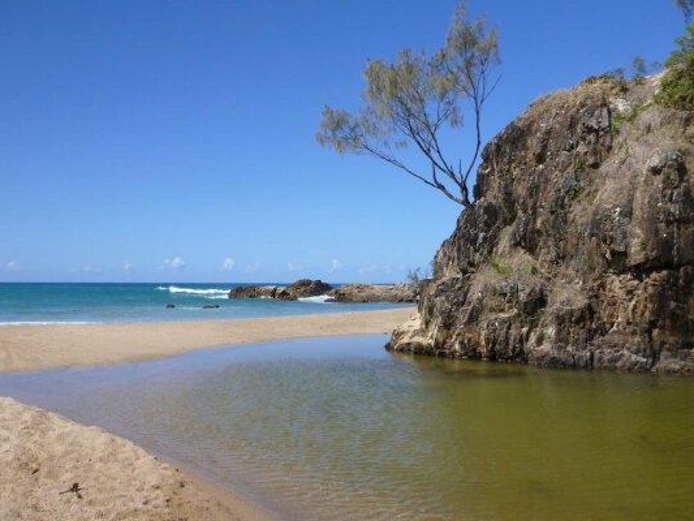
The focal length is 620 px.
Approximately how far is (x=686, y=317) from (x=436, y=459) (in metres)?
12.5

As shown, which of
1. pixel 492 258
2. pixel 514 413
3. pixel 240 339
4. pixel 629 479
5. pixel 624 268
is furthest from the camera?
pixel 240 339

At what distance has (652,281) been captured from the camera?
18.8m

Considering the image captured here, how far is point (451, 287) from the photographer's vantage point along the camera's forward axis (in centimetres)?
2349

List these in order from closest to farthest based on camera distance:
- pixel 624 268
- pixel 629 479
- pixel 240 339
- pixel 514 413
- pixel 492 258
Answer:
pixel 629 479
pixel 514 413
pixel 624 268
pixel 492 258
pixel 240 339

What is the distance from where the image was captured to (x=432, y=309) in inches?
956

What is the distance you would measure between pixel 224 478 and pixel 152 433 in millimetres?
3453

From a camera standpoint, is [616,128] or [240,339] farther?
[240,339]

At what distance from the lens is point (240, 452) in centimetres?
1049

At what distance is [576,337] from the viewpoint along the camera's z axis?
19.9 meters

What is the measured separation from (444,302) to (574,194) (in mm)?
6061

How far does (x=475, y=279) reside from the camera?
23.2 metres

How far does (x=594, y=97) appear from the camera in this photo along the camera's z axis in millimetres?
22812

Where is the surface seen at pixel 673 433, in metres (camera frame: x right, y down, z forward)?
(5.99, 3.16, 11.38)

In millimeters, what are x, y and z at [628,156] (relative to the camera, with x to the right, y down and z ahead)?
(9461, -3482, 20878)

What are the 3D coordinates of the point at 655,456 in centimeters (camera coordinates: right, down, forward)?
(493, 313, 993)

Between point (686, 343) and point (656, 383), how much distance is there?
3.00m

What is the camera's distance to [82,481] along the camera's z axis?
7653 mm

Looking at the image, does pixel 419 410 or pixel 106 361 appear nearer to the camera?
pixel 419 410

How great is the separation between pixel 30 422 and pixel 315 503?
5.30 m

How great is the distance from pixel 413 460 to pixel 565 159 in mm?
15967

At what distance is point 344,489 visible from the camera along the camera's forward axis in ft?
28.2

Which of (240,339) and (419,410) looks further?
(240,339)
